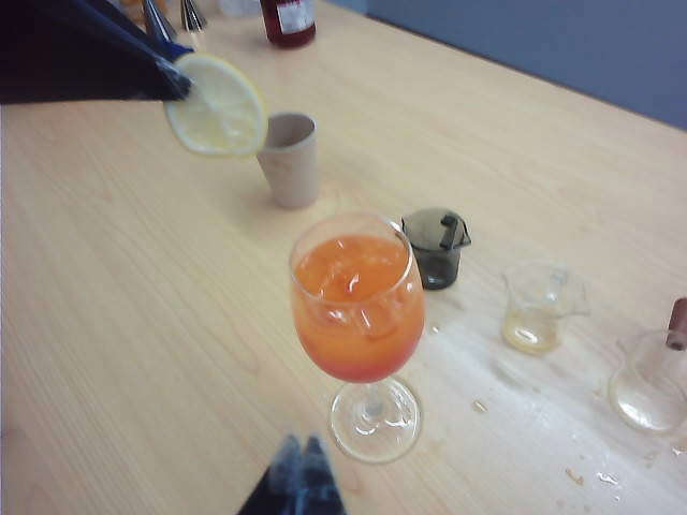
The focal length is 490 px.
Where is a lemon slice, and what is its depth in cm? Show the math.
Pixel: (220, 120)
Edge pixels: (206, 153), (228, 64)
Span in pixels = sqrt((228 - 206)^2 + (153 - 64)^2) = 92 px
True span ≈ 4.5 cm
Distance from the camera = focal length * true span / span in pixels = 490 * 4.5 / 92 = 24.0 cm
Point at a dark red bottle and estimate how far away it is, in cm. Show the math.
Pixel: (290, 18)
Edge pixels: (265, 23), (313, 23)
Span in pixels = 313 - 265 = 48 px
True span ≈ 8.3 cm
Distance from the camera = focal length * true span / span in pixels = 490 * 8.3 / 48 = 84.7 cm
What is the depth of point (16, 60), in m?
0.20
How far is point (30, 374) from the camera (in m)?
0.46
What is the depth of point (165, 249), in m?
0.56
